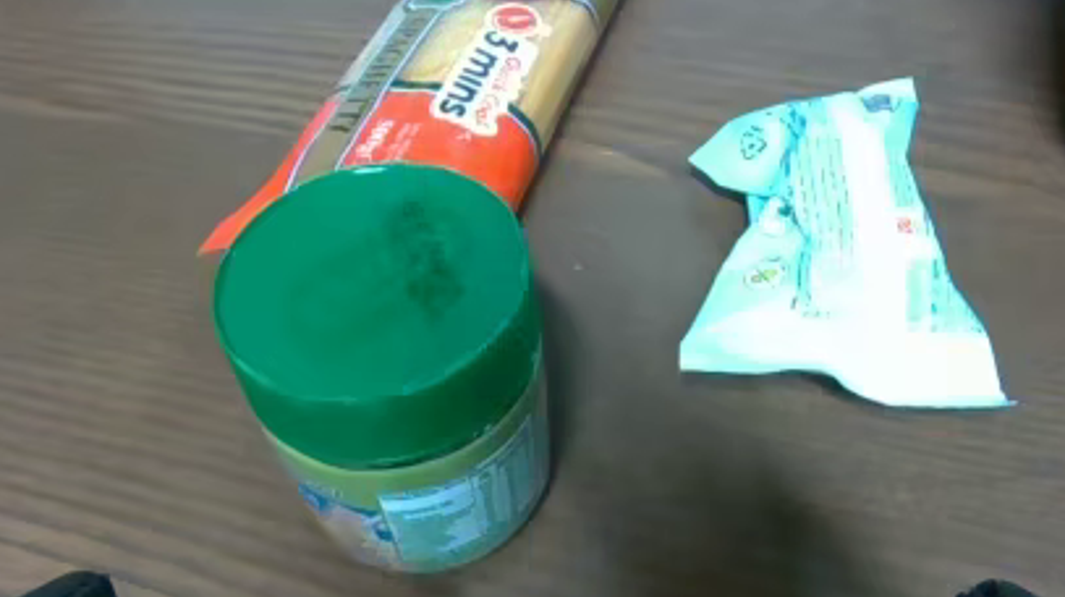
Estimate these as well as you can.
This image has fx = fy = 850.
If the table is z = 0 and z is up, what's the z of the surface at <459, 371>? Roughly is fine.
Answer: 8 centimetres
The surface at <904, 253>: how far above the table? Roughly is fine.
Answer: 4 centimetres
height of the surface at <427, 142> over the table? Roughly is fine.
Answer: 4 centimetres
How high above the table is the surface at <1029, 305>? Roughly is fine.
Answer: 0 centimetres
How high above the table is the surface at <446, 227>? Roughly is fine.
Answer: 8 centimetres
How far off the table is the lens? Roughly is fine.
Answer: 21 centimetres
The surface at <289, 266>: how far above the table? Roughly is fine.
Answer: 8 centimetres
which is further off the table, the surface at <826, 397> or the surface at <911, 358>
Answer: the surface at <911, 358>
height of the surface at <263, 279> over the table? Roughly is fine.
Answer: 8 centimetres
